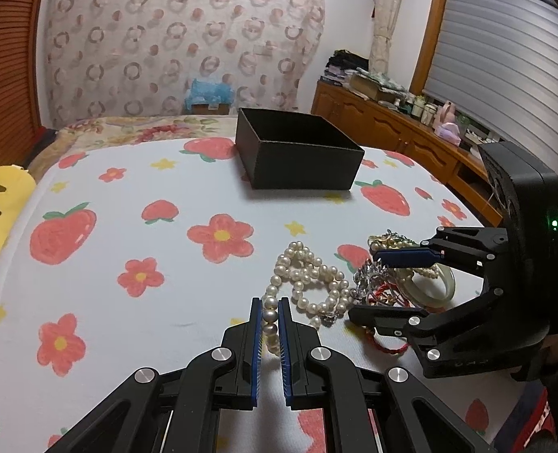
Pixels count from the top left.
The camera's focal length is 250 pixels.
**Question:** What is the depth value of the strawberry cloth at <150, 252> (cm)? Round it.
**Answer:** I'd estimate 18 cm.

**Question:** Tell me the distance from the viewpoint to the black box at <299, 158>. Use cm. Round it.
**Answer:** 25 cm or so.

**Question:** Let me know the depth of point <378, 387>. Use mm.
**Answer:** Roughly 64 mm.

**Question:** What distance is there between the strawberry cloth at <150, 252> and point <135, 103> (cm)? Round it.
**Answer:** Looks like 202 cm.

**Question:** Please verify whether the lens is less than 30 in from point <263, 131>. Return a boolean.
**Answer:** true

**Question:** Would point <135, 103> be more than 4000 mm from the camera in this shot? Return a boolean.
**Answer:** false

